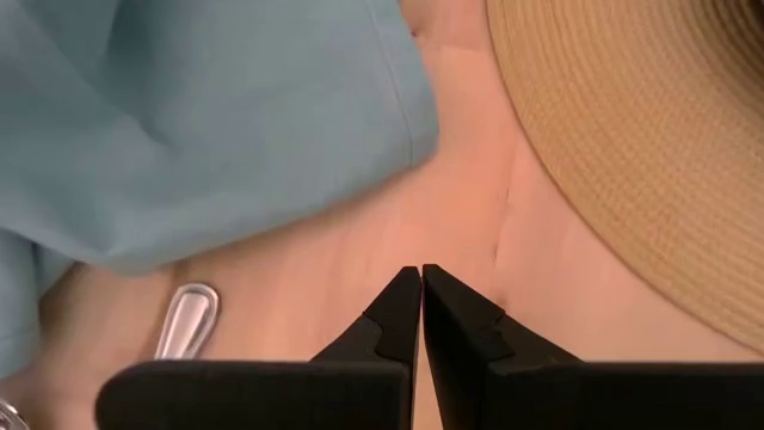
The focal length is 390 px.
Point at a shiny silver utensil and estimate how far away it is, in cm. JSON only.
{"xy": [195, 305], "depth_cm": 16.4}
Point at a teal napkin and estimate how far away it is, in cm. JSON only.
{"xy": [205, 115], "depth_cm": 17.1}
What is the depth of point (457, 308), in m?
0.077
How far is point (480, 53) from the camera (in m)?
0.185
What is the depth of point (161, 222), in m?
0.146
